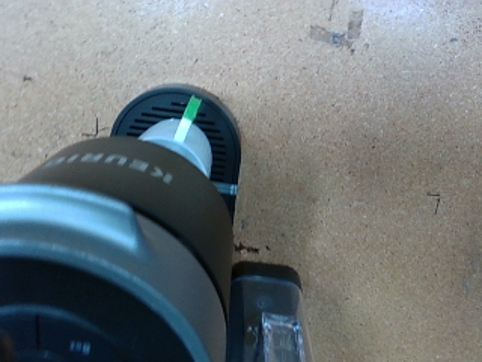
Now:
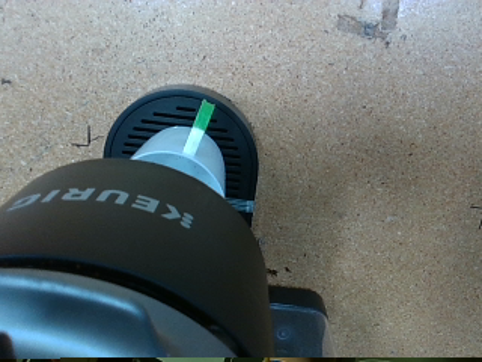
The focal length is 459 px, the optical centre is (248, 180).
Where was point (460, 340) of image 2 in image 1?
[421, 314]
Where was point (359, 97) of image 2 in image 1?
[328, 96]
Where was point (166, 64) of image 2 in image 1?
[164, 65]
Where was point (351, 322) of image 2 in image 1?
[324, 295]
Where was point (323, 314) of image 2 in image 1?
[297, 286]
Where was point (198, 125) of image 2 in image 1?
[186, 117]
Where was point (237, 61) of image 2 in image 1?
[224, 64]
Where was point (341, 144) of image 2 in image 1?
[313, 137]
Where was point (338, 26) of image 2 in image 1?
[310, 35]
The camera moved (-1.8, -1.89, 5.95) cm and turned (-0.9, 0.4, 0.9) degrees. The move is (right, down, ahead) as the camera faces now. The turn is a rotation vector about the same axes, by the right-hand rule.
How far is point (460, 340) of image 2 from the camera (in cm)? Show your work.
In image 1: (421, 314)
Lens distortion: small
Corrected for the turn = (421, 314) rotated by (0.9, -0.4, -0.9) degrees = (419, 303)
Shift in x = 419 − 460 = -41 px
Pixels from centre = 419 − 248 = 171 px
Depth = (focal length × move right − pixels from centre × move ahead) ÷ shift = (459 × (-1.8) − 171 × 5.95) ÷ (-41) = (-826.2 − 1017.45) ÷ (-41) = -1843.65 ÷ (-41) = 45.0 cm
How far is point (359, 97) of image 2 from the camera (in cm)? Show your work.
In image 1: (328, 96)
Lens distortion: small
Corrected for the turn = (328, 96) rotated by (0.9, -0.4, -0.9) degrees = (324, 87)
Shift in x = 324 − 359 = -35 px
Pixels from centre = 324 − 248 = 76 px
Depth = (focal length × move right − pixels from centre × move ahead) ÷ shift = (459 × (-1.8) − 76 × 5.95) ÷ (-35) = (-826.2 − 452.2) ÷ (-35) = -1278.4 ÷ (-35) = 36.5 cm
